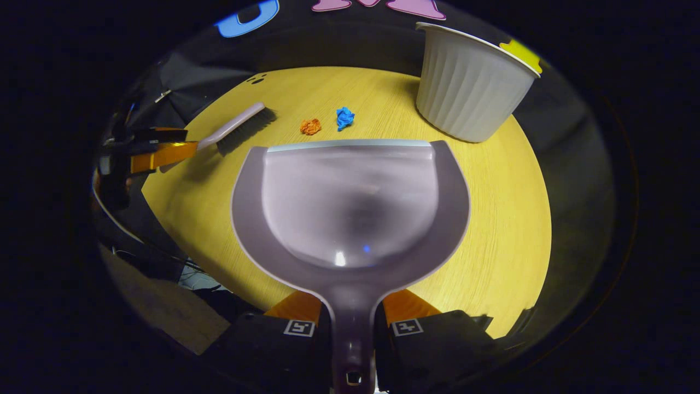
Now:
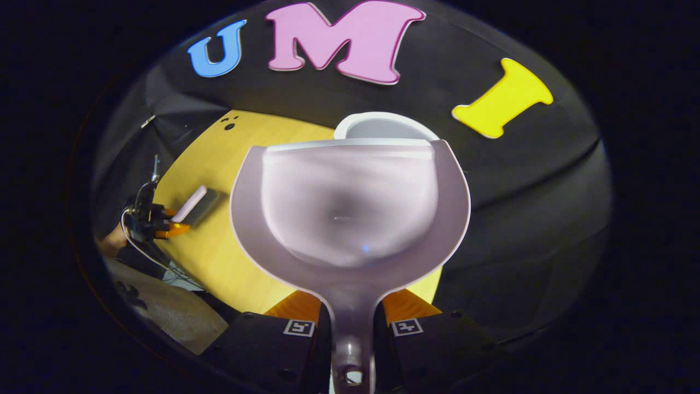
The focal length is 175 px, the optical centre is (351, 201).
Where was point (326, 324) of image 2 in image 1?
on the gripper
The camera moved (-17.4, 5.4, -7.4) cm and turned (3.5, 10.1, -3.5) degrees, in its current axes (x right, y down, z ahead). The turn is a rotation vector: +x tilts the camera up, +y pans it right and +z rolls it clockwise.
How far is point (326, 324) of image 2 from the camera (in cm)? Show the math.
In image 1: it moves with the camera, so can't triangulate
Estimated depth ≈ 7.2 cm
